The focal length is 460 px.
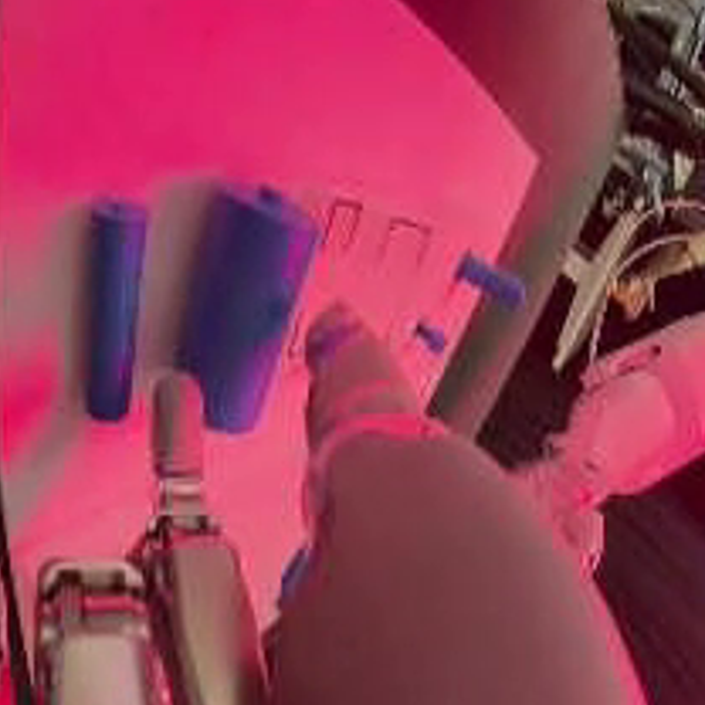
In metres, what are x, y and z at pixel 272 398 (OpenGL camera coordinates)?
(-0.037, -0.017, -0.215)

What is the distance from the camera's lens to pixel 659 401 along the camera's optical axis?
0.424 meters

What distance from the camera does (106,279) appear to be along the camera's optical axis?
0.105 meters

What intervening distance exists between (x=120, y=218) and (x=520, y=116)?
0.295 meters

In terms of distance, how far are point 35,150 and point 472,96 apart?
220 millimetres

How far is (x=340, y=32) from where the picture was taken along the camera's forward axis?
0.499ft

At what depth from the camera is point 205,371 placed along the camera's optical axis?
14.3 cm

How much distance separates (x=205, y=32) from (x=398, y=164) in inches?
4.61

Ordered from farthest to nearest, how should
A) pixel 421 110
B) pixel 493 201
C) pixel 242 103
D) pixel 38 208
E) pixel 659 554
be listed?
1. pixel 659 554
2. pixel 493 201
3. pixel 421 110
4. pixel 242 103
5. pixel 38 208

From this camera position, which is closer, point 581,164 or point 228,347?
point 228,347

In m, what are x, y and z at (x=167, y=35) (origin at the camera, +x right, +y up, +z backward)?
(-0.043, 0.067, -0.105)

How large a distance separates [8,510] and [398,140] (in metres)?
0.194

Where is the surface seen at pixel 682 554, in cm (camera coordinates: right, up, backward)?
(171.0, -67.9, -193.6)

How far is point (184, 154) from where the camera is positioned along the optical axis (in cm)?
12.4

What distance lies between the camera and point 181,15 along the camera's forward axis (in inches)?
4.15

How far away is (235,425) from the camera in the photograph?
0.493 feet

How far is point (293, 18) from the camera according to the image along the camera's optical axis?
134 millimetres

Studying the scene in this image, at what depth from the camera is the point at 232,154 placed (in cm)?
13.8

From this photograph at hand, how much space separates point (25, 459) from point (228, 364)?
69 millimetres

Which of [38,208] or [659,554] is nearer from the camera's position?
[38,208]

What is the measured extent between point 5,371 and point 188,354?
0.060m

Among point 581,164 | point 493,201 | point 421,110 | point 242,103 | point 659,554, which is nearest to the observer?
point 242,103
